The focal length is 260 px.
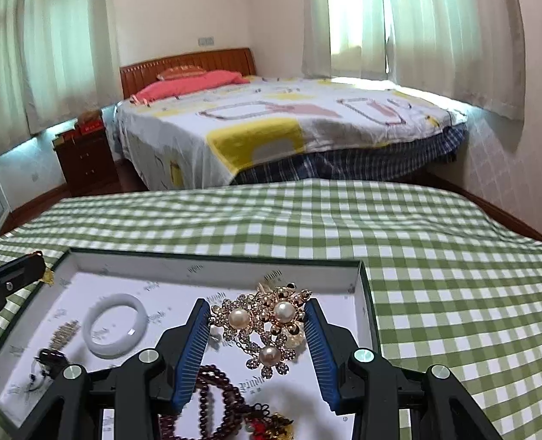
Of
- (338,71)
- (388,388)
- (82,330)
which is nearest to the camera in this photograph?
(388,388)

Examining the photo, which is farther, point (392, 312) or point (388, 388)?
point (392, 312)

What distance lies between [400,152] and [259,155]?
1.898ft

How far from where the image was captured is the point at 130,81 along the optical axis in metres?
1.875

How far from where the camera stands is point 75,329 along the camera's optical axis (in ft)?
0.623

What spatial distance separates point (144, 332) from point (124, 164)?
2.317 meters

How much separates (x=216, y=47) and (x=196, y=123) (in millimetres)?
2317

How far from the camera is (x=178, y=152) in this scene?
0.608m

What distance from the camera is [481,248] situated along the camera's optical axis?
0.863ft

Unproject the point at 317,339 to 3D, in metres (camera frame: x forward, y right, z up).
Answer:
(0.092, 0.018, -0.045)

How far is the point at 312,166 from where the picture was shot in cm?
60.1

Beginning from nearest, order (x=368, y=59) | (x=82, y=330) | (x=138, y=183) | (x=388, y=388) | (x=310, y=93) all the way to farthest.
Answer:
(x=388, y=388) → (x=82, y=330) → (x=310, y=93) → (x=368, y=59) → (x=138, y=183)

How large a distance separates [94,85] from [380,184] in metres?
2.371

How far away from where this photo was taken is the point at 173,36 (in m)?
1.976

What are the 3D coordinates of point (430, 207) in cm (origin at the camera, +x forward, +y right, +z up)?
(38.1, 26.4, 2.5)

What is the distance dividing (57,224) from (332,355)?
51.4 centimetres

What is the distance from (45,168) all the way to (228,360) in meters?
2.588

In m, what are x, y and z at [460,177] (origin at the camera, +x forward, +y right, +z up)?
(1.288, 1.149, 0.282)

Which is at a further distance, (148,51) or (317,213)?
(148,51)

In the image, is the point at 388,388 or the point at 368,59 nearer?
the point at 388,388

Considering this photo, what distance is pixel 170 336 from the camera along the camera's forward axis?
0.273 feet

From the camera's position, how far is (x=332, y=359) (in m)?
0.075

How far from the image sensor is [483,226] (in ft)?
1.088
